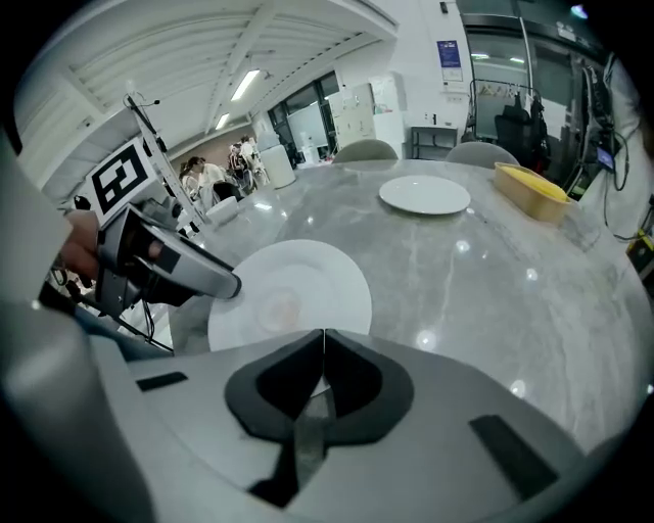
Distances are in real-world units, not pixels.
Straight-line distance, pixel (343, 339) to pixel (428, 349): 6.7 centimetres.
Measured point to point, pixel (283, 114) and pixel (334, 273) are 565.9 centimetres apart.
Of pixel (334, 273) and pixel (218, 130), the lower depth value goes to pixel (334, 273).
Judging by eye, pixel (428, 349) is 9.1 centimetres from the camera.
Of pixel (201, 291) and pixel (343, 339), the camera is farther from pixel (201, 291).
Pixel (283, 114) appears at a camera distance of 362.1 centimetres.
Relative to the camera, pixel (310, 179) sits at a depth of 46.9 centimetres.
